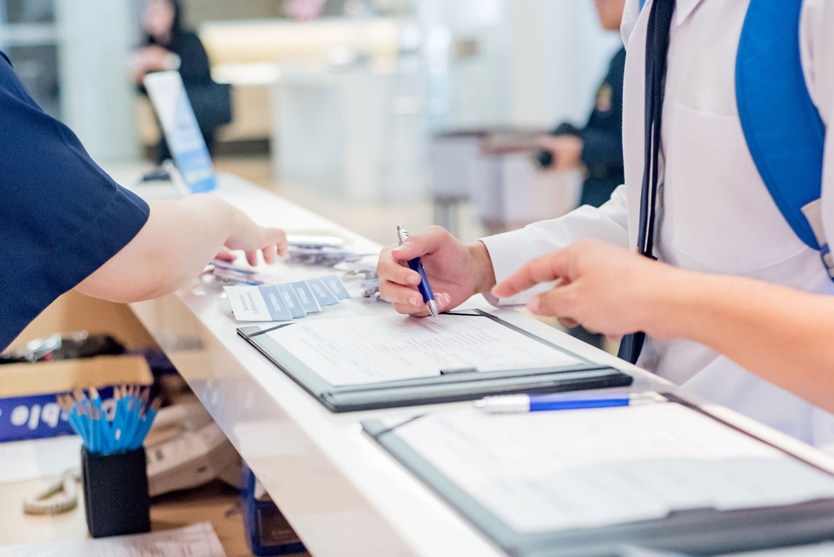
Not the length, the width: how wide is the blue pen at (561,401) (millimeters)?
Best guess: 11 mm.
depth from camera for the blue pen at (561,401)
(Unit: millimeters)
Looks like 996 mm.
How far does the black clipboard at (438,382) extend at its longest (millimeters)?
I'd put the black clipboard at (438,382) at 310 mm.
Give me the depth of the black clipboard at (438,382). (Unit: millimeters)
About 1046 mm.
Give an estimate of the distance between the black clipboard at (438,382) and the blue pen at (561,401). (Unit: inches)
The distance is about 4 in.
